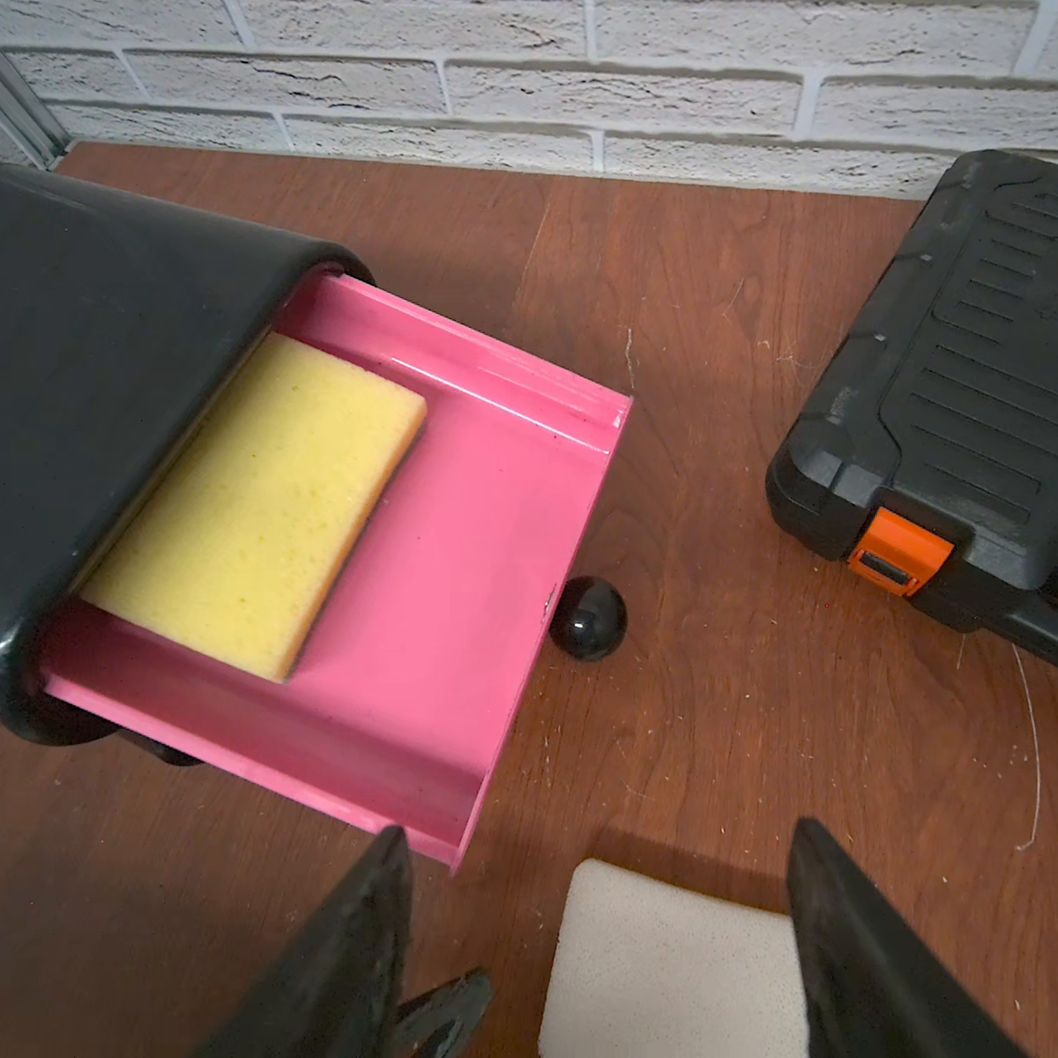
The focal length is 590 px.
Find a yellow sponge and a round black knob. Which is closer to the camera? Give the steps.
Yellow sponge: pixel (217, 570), depth: about 20.8 cm
Round black knob: pixel (588, 622), depth: about 27.7 cm
Compare the depths: 20.8 < 27.7
Closer: yellow sponge
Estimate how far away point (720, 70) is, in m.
0.435
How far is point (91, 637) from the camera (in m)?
0.198
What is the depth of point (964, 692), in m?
0.313
